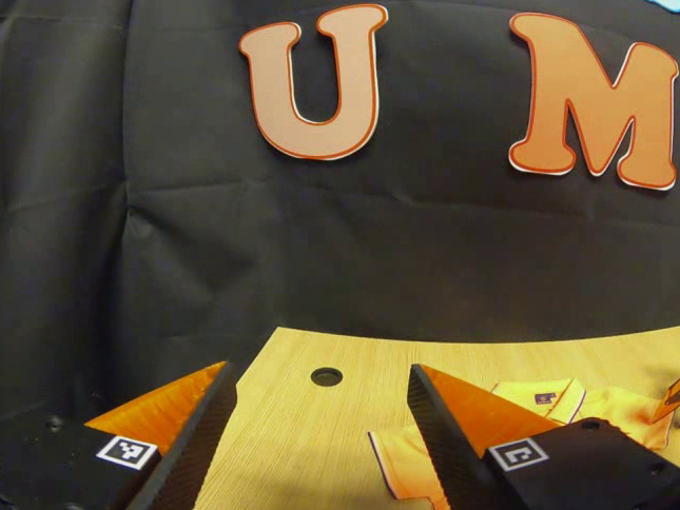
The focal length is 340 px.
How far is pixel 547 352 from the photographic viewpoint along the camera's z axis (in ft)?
1.869

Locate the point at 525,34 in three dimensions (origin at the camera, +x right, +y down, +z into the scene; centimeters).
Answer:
(30.6, -38.9, 36.6)

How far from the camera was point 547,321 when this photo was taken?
594 mm

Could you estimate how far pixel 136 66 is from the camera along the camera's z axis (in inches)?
19.13

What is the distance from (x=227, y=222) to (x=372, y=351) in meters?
0.407

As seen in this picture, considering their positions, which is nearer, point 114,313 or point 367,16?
point 367,16

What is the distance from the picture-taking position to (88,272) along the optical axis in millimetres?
518

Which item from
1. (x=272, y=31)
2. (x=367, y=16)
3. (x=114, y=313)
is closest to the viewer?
(x=367, y=16)

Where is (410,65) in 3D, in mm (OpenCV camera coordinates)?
(117, -341, 454)

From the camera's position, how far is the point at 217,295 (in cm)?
70.5

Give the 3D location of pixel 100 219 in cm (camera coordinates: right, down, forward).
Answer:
(-46.5, -6.7, 53.4)

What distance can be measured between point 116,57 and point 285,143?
433 mm

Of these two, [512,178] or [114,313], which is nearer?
[512,178]

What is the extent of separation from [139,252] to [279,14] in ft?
2.026

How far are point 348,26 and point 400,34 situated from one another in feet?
0.291

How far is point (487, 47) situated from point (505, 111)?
124mm

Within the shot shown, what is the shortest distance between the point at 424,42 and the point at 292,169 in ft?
1.159

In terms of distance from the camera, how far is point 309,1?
1.452 ft

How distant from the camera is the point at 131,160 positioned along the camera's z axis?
0.559m

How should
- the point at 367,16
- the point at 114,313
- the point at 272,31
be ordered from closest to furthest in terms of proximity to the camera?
the point at 367,16
the point at 272,31
the point at 114,313

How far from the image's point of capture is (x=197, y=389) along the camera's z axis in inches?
4.76

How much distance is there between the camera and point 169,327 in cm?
68.6
